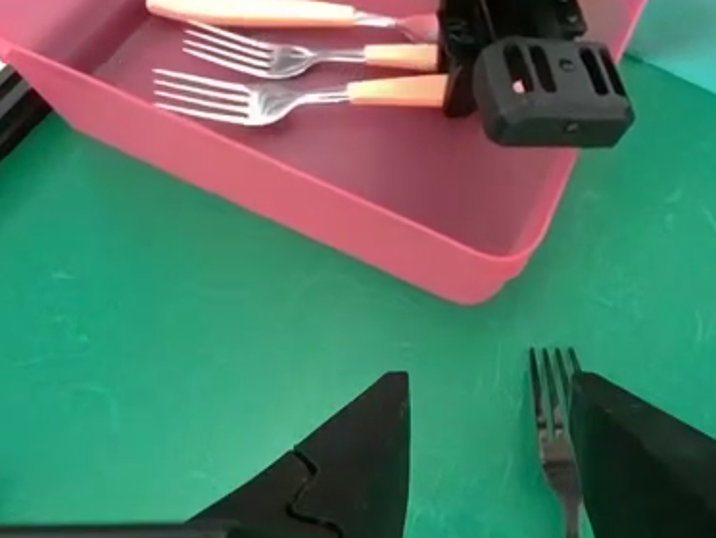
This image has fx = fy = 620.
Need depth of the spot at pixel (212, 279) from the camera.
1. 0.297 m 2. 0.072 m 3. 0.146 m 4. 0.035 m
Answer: 1.
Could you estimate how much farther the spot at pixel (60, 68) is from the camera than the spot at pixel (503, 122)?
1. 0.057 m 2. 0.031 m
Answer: 1.
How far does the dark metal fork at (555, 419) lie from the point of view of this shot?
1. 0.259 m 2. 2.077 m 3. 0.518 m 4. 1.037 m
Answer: 1.
